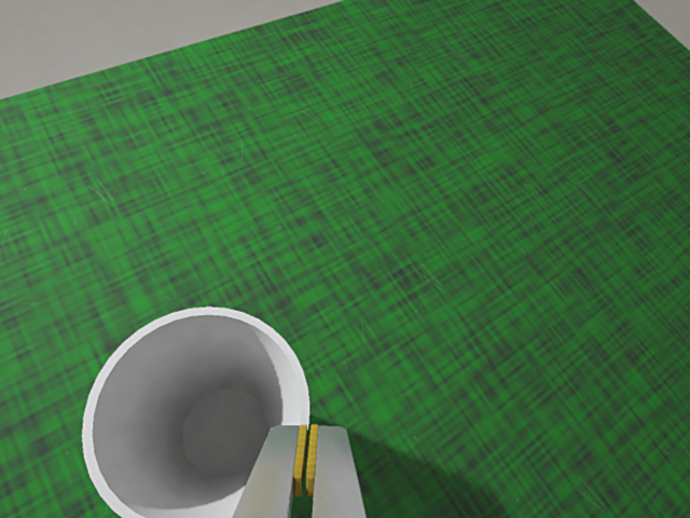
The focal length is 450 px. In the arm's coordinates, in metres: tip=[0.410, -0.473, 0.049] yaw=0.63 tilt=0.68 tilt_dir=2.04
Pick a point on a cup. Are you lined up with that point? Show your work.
Cup: at (189, 412)
Going straight down, the gripper lands at: (295, 442)
Offset right in the image: about -0.055 m
Offset up in the image: about 0.019 m
Image right, in the arm's axes = (cos(yaw), sin(yaw)) = (cos(0.63), sin(0.63)) = (0.808, 0.589)
Image up, in the arm's axes = (-sin(yaw), cos(yaw)) = (-0.589, 0.808)
Move = offset right * image right + offset up * image up = -0.055 * (0.808, 0.589) + 0.019 * (-0.589, 0.808) = (-0.056, -0.017) m
Target = tip + move = (0.410, -0.473) + (-0.056, -0.017) = (0.354, -0.490) m
Length of the move = sqrt((-0.056)^2 + (-0.017)^2) = 0.059 m
Lined up (within 0.02 m)? 0.059 >= 0.02, so no
